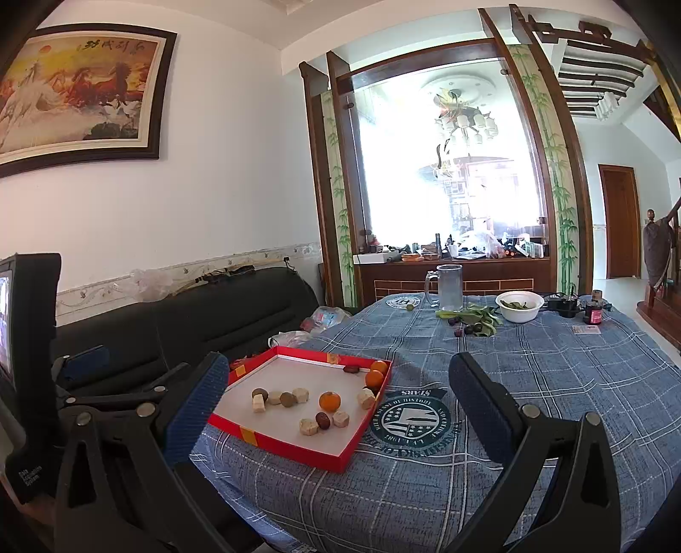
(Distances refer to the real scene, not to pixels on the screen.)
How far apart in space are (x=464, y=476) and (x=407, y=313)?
63.2cm

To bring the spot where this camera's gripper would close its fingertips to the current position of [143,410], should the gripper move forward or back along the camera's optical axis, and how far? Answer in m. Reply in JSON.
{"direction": "back", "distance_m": 0.069}

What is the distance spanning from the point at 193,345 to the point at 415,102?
1.953 meters

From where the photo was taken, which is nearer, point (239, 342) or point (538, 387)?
point (538, 387)

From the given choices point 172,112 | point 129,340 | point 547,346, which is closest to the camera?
point 547,346

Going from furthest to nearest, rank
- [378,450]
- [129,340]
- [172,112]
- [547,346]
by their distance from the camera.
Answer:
1. [172,112]
2. [129,340]
3. [547,346]
4. [378,450]

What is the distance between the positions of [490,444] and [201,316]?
120.5 cm

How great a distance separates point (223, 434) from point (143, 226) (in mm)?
1163

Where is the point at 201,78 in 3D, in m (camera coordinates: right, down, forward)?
(-0.873, -1.295, 1.124)

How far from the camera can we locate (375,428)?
1.050 ft

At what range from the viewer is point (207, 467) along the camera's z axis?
0.965 ft

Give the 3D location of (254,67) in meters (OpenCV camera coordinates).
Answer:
(-0.650, -1.671, 1.470)

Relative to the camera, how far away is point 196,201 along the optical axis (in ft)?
4.128

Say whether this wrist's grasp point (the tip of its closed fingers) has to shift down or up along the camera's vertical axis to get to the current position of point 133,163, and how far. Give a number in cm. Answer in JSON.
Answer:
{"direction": "up", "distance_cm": 62.4}

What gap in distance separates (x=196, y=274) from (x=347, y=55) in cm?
201.1

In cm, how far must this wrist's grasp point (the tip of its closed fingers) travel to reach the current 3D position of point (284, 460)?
23.5

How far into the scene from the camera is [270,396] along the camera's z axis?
378mm

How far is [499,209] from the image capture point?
1.336 meters

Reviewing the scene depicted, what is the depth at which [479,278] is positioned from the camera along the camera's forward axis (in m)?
1.264

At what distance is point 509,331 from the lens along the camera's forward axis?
0.538 meters

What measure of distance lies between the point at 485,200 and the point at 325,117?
132.1 cm

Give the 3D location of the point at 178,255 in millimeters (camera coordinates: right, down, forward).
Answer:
(-833, -134, 1194)

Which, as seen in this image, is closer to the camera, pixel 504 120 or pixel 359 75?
pixel 504 120

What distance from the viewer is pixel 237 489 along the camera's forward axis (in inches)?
10.02

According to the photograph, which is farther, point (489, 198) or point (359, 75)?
point (359, 75)

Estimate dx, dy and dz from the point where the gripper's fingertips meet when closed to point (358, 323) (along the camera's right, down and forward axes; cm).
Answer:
(5.9, 8.9, 63.0)

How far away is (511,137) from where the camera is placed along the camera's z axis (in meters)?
1.180
